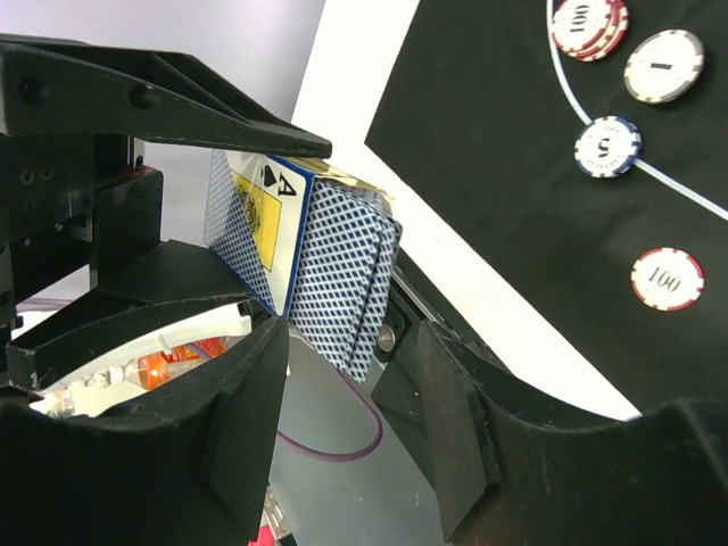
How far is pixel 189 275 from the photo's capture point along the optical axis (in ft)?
0.69

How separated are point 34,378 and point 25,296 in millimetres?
35

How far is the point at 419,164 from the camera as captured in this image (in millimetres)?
449

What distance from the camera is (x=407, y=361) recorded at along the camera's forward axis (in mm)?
483

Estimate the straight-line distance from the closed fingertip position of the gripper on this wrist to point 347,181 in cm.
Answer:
5.2

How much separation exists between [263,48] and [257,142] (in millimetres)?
500

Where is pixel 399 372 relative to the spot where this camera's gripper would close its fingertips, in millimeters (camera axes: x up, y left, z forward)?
(-93, -45, 344)

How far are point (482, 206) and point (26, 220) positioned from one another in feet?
1.08

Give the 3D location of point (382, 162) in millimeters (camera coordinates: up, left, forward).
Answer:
(120, -23, 492)

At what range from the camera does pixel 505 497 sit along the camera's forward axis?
6.3cm

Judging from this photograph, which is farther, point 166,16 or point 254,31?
point 254,31

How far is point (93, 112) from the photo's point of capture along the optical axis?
0.448ft

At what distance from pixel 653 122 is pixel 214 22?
50.2 cm

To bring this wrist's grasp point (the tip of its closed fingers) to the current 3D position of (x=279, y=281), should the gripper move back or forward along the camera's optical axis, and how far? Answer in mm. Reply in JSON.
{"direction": "forward", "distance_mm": 37}

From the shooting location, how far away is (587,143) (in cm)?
30.7

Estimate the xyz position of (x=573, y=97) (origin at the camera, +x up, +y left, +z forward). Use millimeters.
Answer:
(126, -153, 321)

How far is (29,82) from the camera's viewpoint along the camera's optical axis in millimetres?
119

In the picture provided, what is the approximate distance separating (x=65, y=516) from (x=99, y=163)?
185 millimetres

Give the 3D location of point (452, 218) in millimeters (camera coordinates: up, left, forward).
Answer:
(49, -85, 421)

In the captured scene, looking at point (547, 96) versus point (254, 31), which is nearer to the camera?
point (547, 96)

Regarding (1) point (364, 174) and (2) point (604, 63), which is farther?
(1) point (364, 174)

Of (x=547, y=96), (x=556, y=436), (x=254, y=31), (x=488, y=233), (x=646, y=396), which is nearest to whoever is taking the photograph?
(x=556, y=436)

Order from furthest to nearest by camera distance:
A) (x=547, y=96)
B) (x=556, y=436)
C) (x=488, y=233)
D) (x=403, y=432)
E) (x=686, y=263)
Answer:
1. (x=403, y=432)
2. (x=488, y=233)
3. (x=547, y=96)
4. (x=686, y=263)
5. (x=556, y=436)

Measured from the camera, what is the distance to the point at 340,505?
61.4 centimetres

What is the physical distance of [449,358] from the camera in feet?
0.34

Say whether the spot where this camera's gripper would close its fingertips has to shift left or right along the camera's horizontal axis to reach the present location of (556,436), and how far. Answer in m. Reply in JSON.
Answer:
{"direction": "right", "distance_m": 0.024}

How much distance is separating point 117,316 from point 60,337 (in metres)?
0.02
